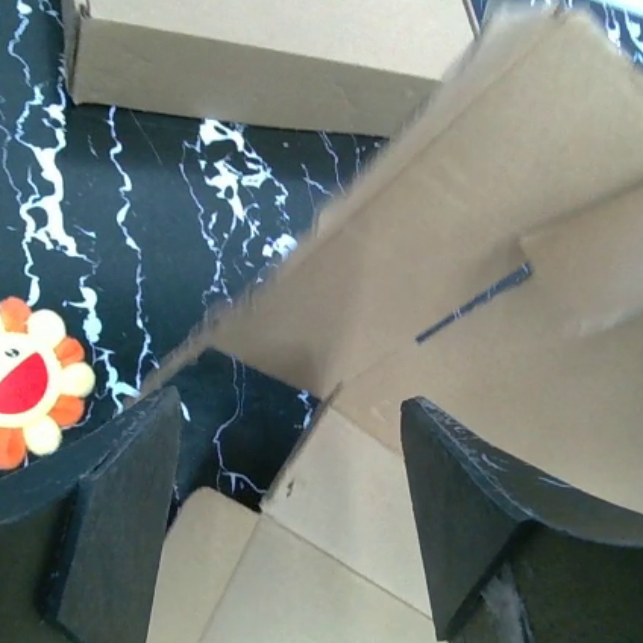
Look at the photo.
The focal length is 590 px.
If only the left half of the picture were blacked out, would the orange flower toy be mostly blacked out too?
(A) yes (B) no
A
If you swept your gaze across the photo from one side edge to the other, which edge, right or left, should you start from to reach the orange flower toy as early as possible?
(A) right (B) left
B
